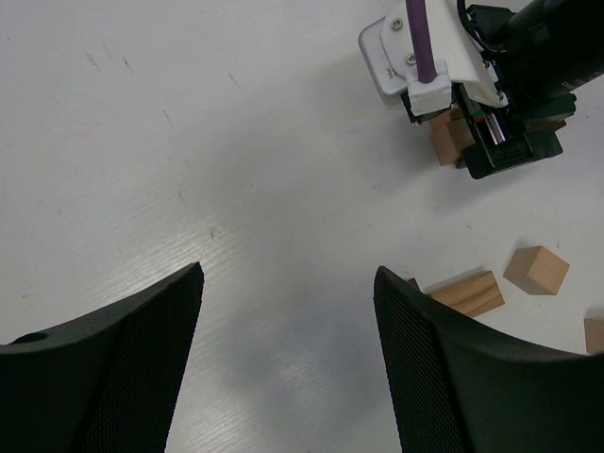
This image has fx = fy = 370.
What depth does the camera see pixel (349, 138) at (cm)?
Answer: around 32.2cm
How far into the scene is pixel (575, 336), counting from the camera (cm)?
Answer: around 32.2cm
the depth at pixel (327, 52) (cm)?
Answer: around 33.2cm
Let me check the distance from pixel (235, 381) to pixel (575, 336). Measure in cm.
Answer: around 29.6cm
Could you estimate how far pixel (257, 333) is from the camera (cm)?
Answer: around 28.7cm
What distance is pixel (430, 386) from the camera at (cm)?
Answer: around 8.4cm
